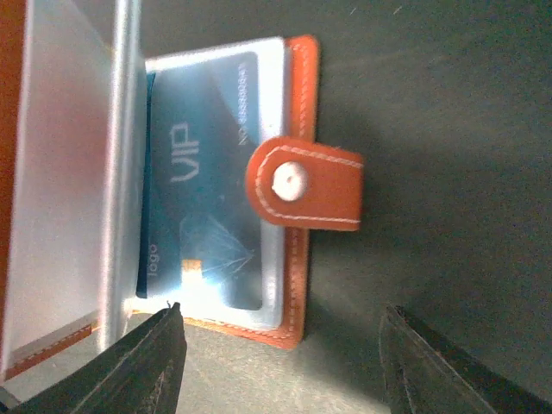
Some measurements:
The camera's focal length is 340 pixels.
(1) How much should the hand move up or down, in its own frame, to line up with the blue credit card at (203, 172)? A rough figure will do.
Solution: Move 3 centimetres up.
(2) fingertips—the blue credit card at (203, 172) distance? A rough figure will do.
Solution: My estimate: 6 centimetres.
